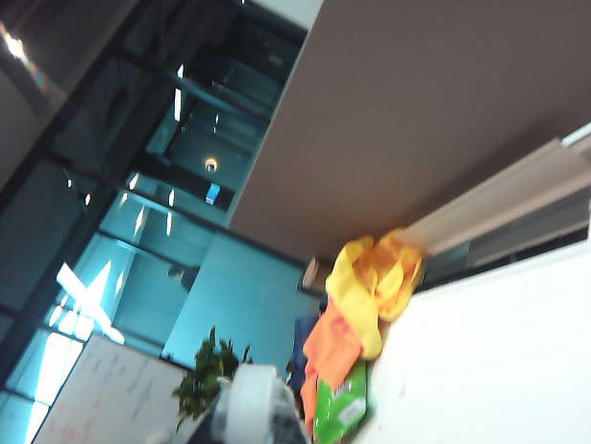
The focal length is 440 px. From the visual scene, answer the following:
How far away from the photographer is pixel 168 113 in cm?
521.2

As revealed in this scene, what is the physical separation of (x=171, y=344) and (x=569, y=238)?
9.118 ft

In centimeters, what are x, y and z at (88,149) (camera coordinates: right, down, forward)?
(-182.9, -64.2, 389.4)

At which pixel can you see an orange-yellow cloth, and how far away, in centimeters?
[368,283], 81.8 centimeters

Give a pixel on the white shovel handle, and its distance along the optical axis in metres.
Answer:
(254, 402), 0.082 metres

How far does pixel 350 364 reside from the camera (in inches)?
30.01

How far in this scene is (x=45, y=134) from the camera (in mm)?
3006

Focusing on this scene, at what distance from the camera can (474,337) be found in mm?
553

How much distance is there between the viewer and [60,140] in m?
3.42

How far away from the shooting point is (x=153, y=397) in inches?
90.69

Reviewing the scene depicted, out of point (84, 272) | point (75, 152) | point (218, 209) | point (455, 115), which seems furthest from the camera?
point (218, 209)

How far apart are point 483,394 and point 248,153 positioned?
4864 millimetres

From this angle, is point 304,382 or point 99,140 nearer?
point 304,382

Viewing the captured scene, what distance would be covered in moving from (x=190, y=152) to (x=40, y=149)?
218.5 centimetres

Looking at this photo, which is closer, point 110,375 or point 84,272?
point 110,375

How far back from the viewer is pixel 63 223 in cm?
382.9

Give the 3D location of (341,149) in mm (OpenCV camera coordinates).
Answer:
(70, -110, 661)

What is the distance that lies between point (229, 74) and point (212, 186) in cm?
131.5

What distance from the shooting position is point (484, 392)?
0.49 m
